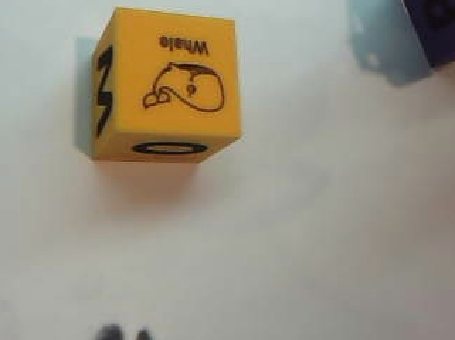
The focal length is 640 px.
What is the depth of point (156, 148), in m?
0.26
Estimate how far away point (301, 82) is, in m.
0.33
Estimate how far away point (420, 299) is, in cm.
31.2
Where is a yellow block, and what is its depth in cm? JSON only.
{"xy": [165, 68], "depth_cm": 24.9}
